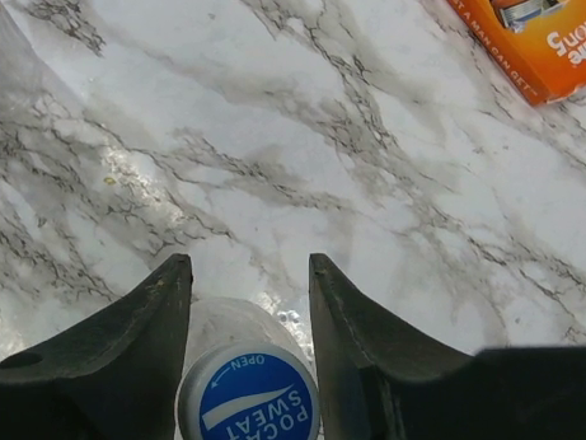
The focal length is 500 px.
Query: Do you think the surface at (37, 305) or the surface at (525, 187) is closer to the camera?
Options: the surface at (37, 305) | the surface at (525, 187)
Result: the surface at (37, 305)
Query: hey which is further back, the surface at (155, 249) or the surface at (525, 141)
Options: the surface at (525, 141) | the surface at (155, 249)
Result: the surface at (525, 141)
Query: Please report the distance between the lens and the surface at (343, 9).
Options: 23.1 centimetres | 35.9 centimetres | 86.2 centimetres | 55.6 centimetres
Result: 35.9 centimetres
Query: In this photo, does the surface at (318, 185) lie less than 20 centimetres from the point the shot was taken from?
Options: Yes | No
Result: No
